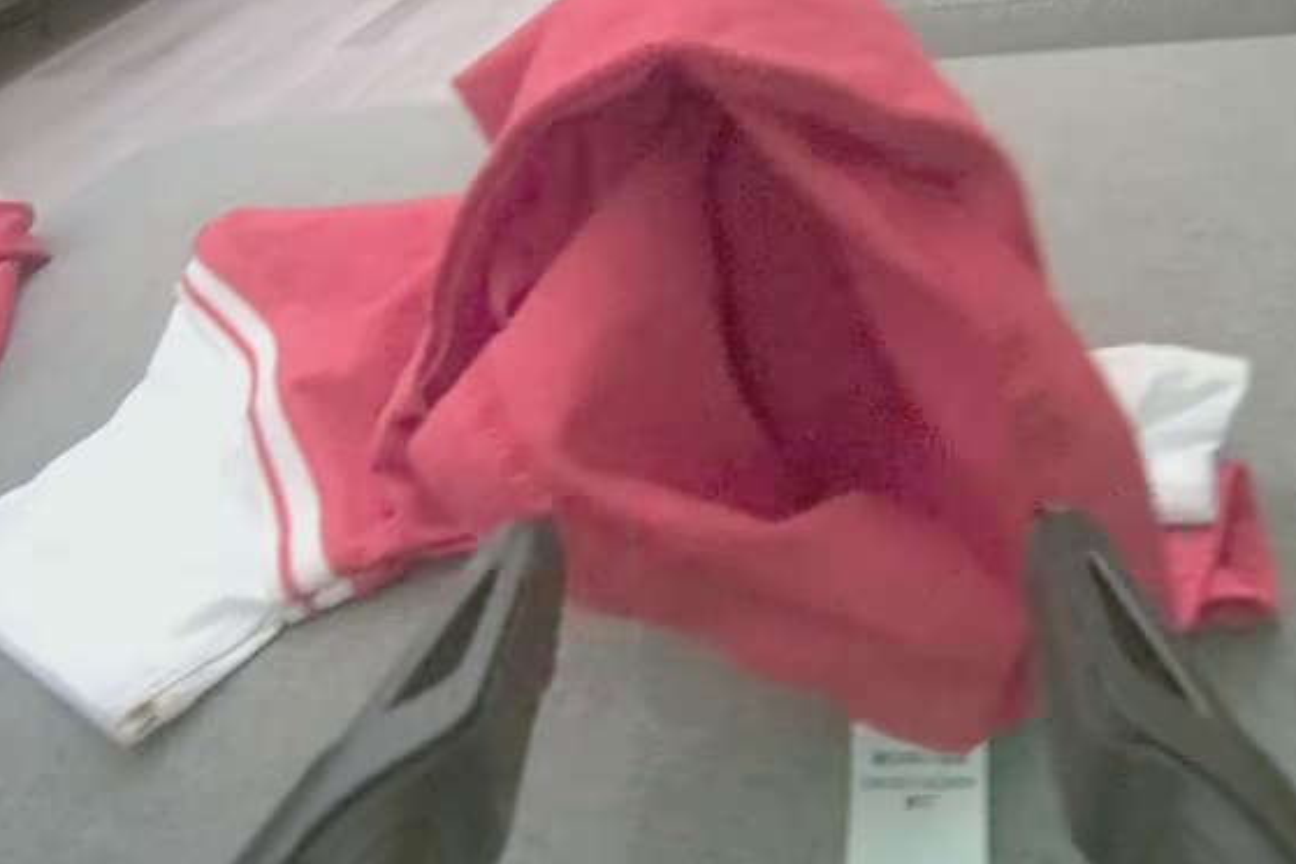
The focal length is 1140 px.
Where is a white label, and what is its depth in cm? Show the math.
Pixel: (914, 786)
Edges: (852, 818), (987, 822)
Size in pixels = √((987 - 852)² + (822 - 818)²) = 135 px
Actual size ≈ 2.5 cm
Depth = focal length · actual size / size in pixels = 1140 · 2.5 / 135 = 21.1 cm
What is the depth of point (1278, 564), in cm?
23.0
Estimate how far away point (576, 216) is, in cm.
17.5
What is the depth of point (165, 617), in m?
0.290
